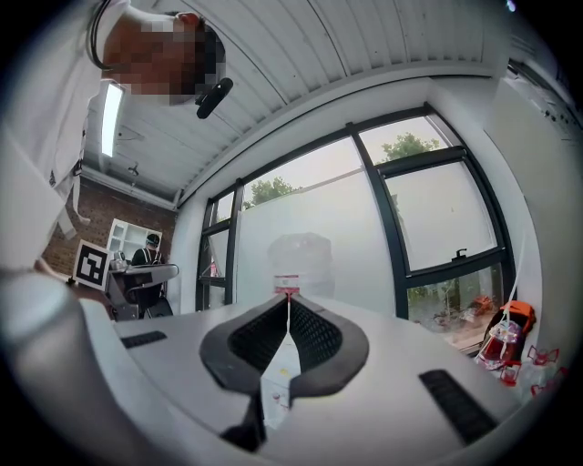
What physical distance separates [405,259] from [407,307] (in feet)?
0.971

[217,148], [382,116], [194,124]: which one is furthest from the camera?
[217,148]

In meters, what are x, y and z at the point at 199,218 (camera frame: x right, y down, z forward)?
(-1.704, -0.220, 2.213)

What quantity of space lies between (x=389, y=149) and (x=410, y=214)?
66.1 cm

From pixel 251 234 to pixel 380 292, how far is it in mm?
1407

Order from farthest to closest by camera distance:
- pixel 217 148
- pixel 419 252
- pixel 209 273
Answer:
1. pixel 209 273
2. pixel 217 148
3. pixel 419 252

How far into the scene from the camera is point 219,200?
235.7 centimetres

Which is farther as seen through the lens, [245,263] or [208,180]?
[208,180]

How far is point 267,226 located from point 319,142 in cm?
111.2

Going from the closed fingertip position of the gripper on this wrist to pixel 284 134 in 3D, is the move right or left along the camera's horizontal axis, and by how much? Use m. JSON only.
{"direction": "left", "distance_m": 0.085}

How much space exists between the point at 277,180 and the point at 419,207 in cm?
145.0

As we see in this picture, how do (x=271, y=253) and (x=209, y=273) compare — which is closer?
(x=271, y=253)

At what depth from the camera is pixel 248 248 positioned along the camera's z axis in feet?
5.184

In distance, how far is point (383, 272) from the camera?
82.4 cm

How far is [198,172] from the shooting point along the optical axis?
6.831 ft

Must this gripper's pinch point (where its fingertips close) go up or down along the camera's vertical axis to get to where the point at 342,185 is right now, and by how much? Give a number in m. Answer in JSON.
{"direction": "up", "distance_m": 0.461}

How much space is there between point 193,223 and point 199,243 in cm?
37.0

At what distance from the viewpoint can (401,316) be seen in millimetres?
636

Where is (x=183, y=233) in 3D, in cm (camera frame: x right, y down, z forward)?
(-200.6, 4.5, 213.9)

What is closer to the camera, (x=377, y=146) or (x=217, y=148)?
(x=377, y=146)

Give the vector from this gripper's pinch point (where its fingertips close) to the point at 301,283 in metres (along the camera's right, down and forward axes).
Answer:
(0.034, 0.129, 0.352)

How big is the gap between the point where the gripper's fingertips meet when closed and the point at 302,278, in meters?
0.375

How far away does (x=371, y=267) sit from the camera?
2.875 feet

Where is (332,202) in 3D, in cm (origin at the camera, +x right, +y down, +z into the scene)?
(34.6, -24.8, 115.9)

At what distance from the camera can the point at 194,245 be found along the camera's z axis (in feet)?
6.731

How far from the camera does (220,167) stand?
1809mm

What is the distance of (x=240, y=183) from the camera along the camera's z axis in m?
1.959
